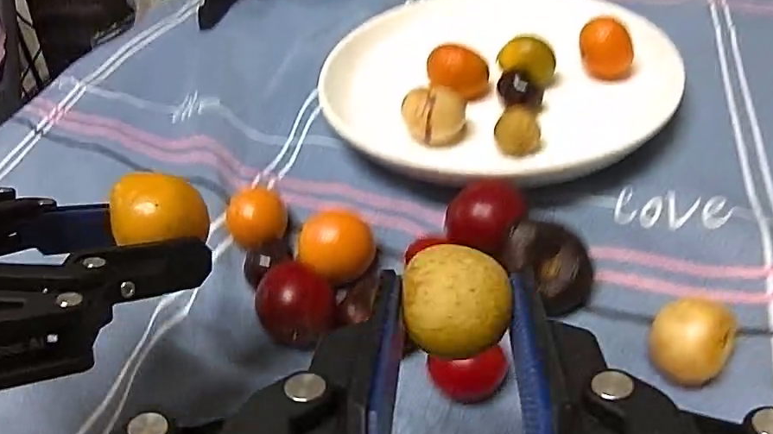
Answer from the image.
If a push sent the red tomato at (x=468, y=380) sliding away from the pale yellow round fruit at (x=693, y=334), which direction would it head from the camera's viewpoint, left or right?
Answer:
left
In a NumPy image array indexed as img[row, col] with row 0 at the top, is the row index of the red tomato at (x=468, y=380) smaller than that of the small yellow-brown fruit at (x=434, y=112)?
Answer:
no
Someone ordered these by distance from the lens, farthest first: the small yellow-brown fruit at (x=434, y=112), then the red tomato at (x=468, y=380). Is that correct or wrong?
Answer:
correct
Suppose you stand behind the camera facing the same way. Which shoulder, right or left, is the pale yellow round fruit at (x=693, y=334) farther from?
Answer:
left
Suppose two grippers wait at opposite side edges of the image. Which one, left or right, has the longer reach to the glossy white ceramic-looking plate at (x=593, y=123)?
Answer:
left
A person stands in front of the camera, facing it. Which of their hands, left or right, is farther from the glossy white ceramic-looking plate at (x=593, y=123)?
Answer:
right
